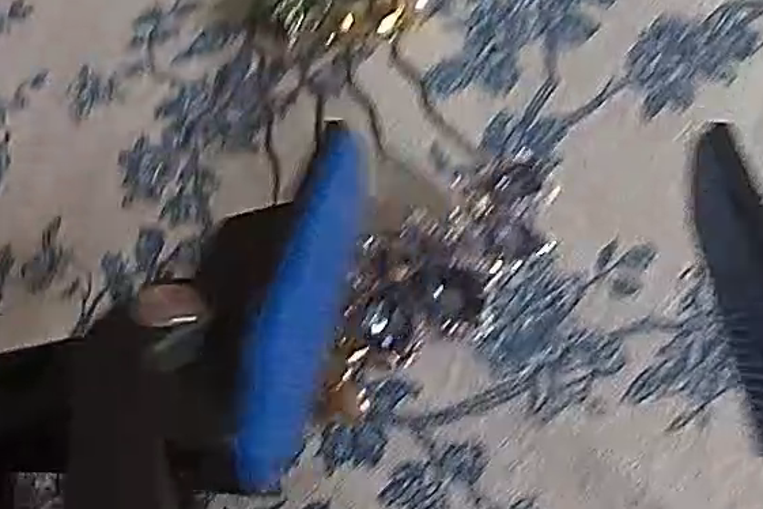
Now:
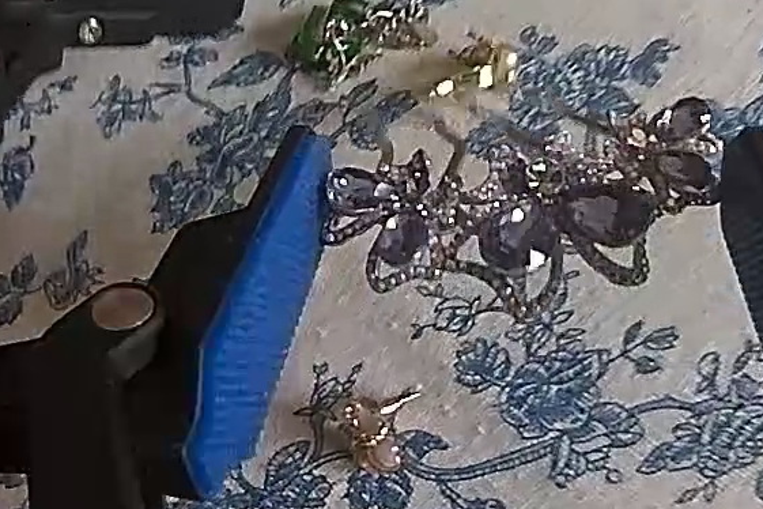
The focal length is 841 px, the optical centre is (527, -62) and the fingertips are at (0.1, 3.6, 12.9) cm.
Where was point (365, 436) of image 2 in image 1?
[330, 383]
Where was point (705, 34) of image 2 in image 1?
out of view
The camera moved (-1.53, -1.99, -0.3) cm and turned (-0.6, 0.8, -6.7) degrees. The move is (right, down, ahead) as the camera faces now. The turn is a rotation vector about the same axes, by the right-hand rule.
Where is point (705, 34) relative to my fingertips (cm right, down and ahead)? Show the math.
In image 1: out of view, so can't triangulate
Estimated depth ≈ 21.0 cm
Right of the camera = (x - centre x) · depth / focal length = (705 - 527) · 21.0 / 841 = 4.4 cm
Down from the camera = (y - centre y) · depth / focal length = (34 - (-62)) · 21.0 / 841 = 2.4 cm
Offset = (right, down, depth) - fingertips = (4.4, 2.4, 21.0) - (0.1, 3.6, 12.9) = (4.3, -1.2, 8.1) cm
Between the fingers? no
